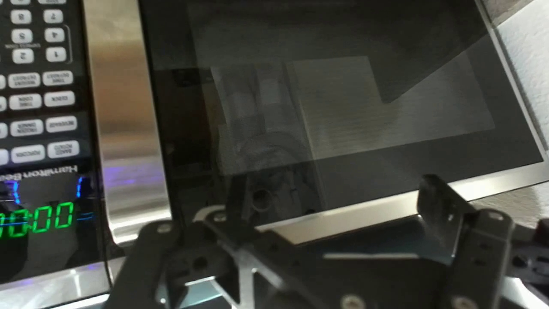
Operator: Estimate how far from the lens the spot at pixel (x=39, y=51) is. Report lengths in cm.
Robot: 21.0
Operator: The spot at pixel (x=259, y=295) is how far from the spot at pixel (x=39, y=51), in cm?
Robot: 22.0
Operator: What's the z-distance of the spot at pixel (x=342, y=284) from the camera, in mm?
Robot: 75
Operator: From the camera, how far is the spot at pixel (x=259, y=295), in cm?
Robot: 10.1
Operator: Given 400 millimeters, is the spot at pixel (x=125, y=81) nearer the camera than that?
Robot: Yes
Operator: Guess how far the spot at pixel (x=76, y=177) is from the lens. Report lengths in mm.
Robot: 195
